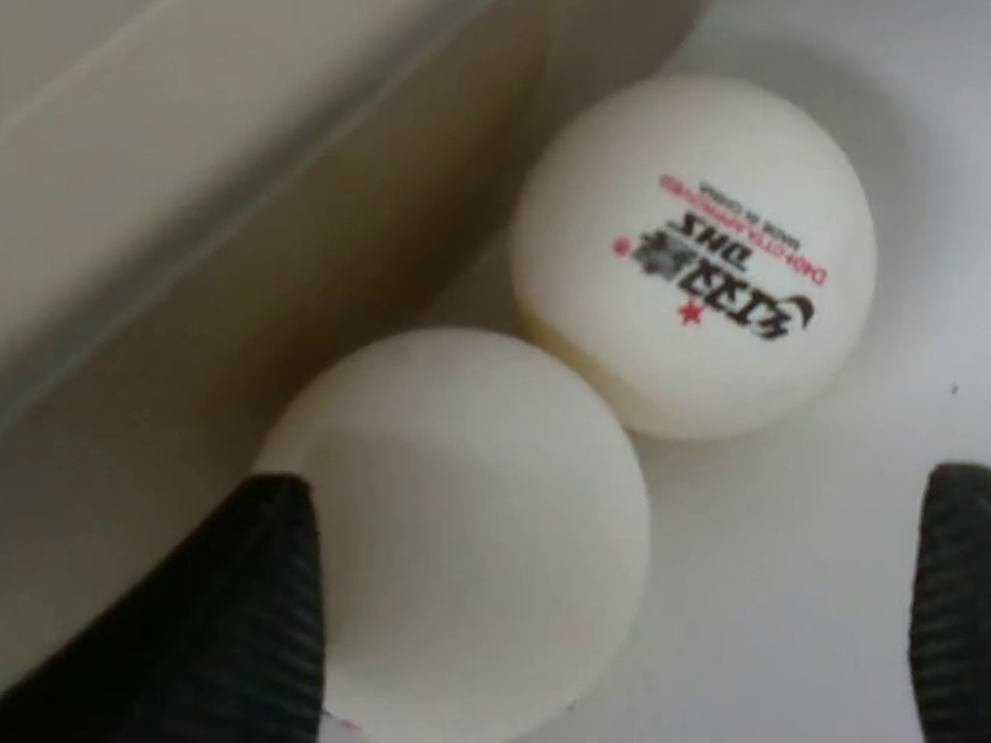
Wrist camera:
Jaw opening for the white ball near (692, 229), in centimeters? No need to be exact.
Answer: About 4 centimeters
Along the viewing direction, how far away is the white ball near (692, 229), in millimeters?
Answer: About 133 millimeters
